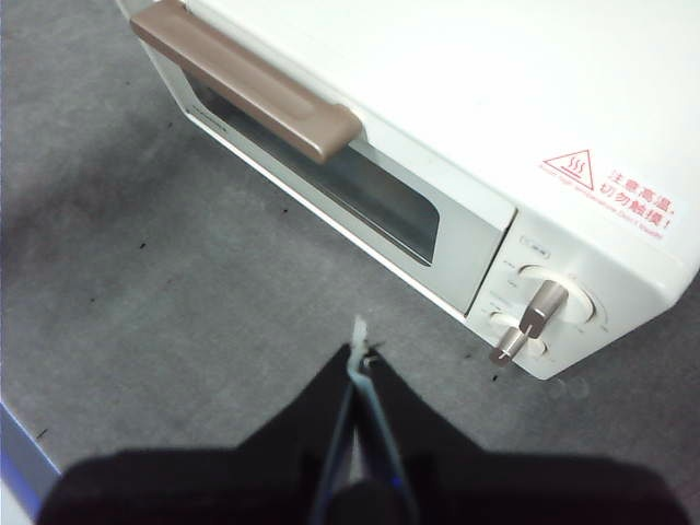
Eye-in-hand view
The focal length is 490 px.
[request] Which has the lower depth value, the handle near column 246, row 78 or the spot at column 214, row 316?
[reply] The handle near column 246, row 78.
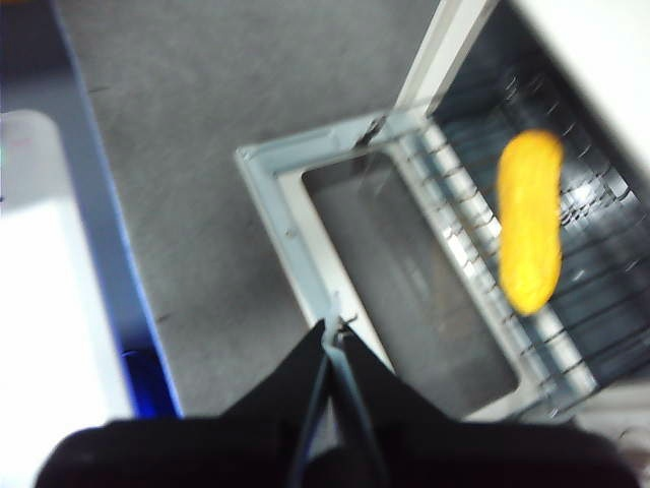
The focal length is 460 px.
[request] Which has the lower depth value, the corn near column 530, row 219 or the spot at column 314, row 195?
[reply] The corn near column 530, row 219.
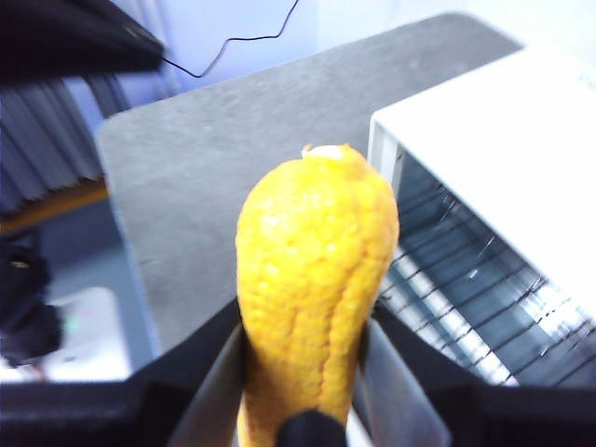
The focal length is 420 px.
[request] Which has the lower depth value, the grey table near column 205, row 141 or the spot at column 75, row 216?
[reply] The grey table near column 205, row 141.
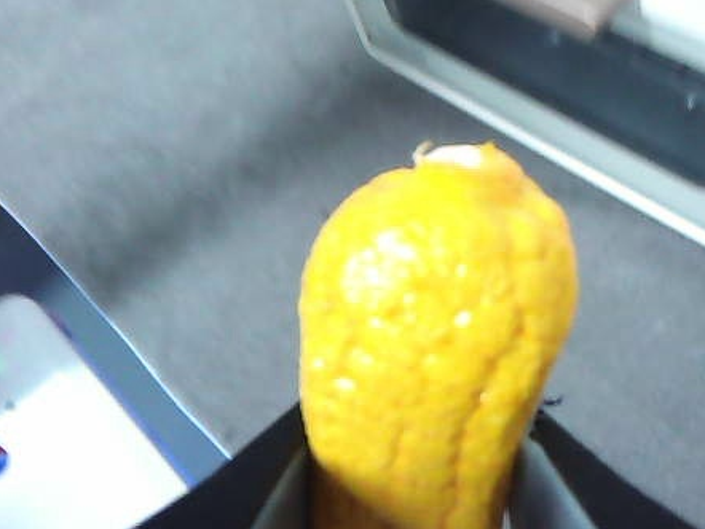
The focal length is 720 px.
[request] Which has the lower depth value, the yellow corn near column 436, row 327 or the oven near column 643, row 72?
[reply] The yellow corn.
